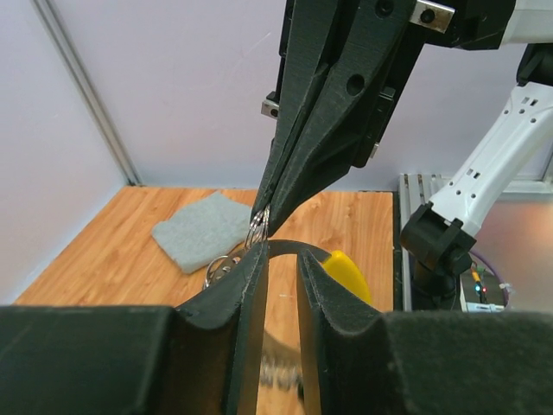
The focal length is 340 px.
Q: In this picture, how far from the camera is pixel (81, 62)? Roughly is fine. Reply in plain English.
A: 30 in or so.
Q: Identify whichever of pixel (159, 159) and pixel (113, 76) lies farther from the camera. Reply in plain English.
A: Pixel (159, 159), I'd say.
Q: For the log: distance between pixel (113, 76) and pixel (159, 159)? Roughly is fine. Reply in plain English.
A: They're about 9 in apart.
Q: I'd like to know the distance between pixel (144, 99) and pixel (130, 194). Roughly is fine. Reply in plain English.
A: Estimated: 10 in.
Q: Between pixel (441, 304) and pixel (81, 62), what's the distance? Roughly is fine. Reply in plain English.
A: It's about 35 in.
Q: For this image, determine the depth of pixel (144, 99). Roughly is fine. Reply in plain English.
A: That's 31 in.
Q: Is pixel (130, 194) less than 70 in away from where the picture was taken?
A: yes
